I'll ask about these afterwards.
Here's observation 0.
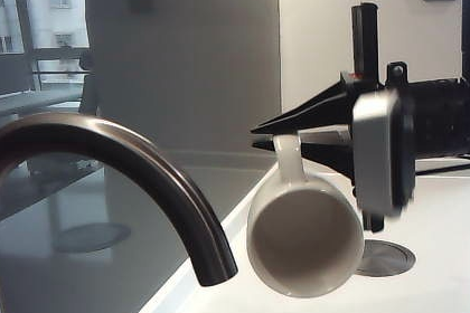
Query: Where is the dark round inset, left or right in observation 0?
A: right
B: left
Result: B
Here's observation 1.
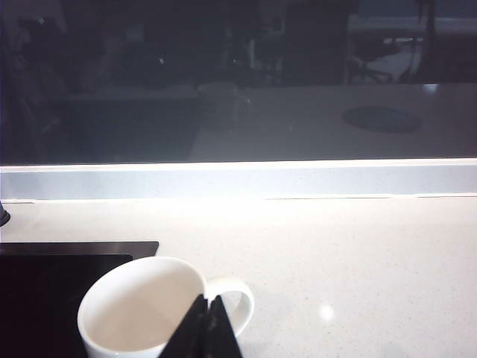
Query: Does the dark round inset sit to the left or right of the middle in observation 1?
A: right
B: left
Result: A
